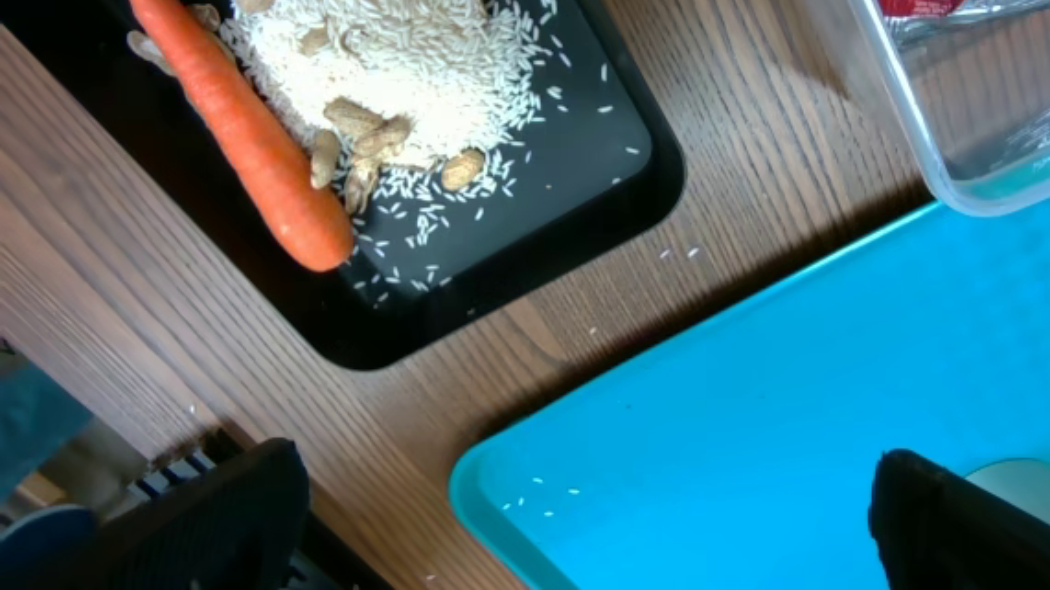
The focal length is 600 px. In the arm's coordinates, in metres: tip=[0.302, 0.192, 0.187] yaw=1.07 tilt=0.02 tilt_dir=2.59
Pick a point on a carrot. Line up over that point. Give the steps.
Carrot: pixel (304, 215)
Spot straight below the gripper: (589, 153)
Offset right in the picture ≈ -0.123 m
Offset up in the picture ≈ -0.022 m
Picture right, in the arm's axes = (cos(yaw), sin(yaw)) = (cos(1.07), sin(1.07)) = (0.480, 0.877)
Picture up, in the arm's axes = (-sin(yaw), cos(yaw)) = (-0.877, 0.480)
Move = offset right * picture right + offset up * picture up = -0.123 * (0.480, 0.877) + (-0.022) * (-0.877, 0.480) = (-0.040, -0.118) m
Goal = tip + move = (0.302, 0.192) + (-0.040, -0.118) = (0.262, 0.074) m
Distance to move = sqrt((-0.040)^2 + (-0.118)^2) = 0.125 m
Lined up to begin with (within 0.02 m)? 0.125 >= 0.02, so no
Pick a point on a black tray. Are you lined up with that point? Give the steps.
Black tray: pixel (545, 228)
Spot straight below the gripper: (589, 153)
Offset right in the picture ≈ -0.021 m
Offset up in the picture ≈ -0.038 m
Picture right, in the arm's axes = (cos(yaw), sin(yaw)) = (cos(1.07), sin(1.07)) = (0.480, 0.877)
Picture up, in the arm's axes = (-sin(yaw), cos(yaw)) = (-0.877, 0.480)
Move = offset right * picture right + offset up * picture up = -0.021 * (0.480, 0.877) + (-0.038) * (-0.877, 0.480) = (0.023, -0.037) m
Goal = tip + move = (0.302, 0.192) + (0.023, -0.037) = (0.325, 0.155) m
Distance to move = sqrt(0.023^2 + (-0.037)^2) = 0.044 m
Lined up (within 0.02 m)? 0.044 >= 0.02, so no
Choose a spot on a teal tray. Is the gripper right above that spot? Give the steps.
Teal tray: pixel (966, 342)
Spot straight below the gripper: (589, 153)
Offset right in the picture ≈ 0.198 m
Offset up in the picture ≈ -0.099 m
Picture right, in the arm's axes = (cos(yaw), sin(yaw)) = (cos(1.07), sin(1.07)) = (0.480, 0.877)
Picture up, in the arm's axes = (-sin(yaw), cos(yaw)) = (-0.877, 0.480)
Move = offset right * picture right + offset up * picture up = 0.198 * (0.480, 0.877) + (-0.099) * (-0.877, 0.480) = (0.182, 0.126) m
Goal = tip + move = (0.302, 0.192) + (0.182, 0.126) = (0.484, 0.318) m
Distance to move = sqrt(0.182^2 + 0.126^2) = 0.221 m
Lined up (within 0.02 m)? 0.221 >= 0.02, so no
